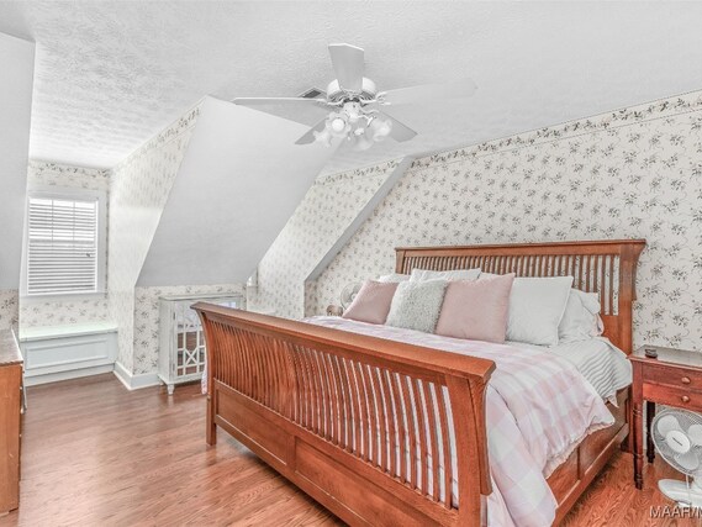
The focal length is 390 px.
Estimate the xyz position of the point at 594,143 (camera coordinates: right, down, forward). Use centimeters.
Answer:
(181, -89, 297)

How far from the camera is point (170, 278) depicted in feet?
13.2

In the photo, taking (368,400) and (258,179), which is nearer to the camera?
(368,400)

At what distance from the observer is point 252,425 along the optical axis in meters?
2.30

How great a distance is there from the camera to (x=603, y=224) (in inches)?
115

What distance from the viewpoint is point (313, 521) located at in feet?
6.17

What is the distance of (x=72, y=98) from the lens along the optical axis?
255 centimetres

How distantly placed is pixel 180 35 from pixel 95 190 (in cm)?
336

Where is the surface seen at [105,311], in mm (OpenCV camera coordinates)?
(-2976, 583, 4556)

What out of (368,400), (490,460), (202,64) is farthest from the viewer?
(202,64)

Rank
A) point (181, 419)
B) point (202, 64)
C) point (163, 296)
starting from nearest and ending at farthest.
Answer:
1. point (202, 64)
2. point (181, 419)
3. point (163, 296)

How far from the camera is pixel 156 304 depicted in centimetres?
399

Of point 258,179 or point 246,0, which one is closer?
point 246,0

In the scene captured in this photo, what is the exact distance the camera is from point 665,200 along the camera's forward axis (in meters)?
2.67

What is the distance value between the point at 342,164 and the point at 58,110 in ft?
8.53

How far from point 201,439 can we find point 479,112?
3.13 m

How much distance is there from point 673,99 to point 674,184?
0.56 m

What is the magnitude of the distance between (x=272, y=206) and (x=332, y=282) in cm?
136

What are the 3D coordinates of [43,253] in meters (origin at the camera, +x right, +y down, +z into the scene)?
(-3.39, -0.11, 4.12)

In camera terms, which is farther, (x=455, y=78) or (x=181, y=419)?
(x=181, y=419)

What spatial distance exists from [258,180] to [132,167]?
4.50 feet

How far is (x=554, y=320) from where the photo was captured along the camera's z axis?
8.12 ft

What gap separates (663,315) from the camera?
266 cm
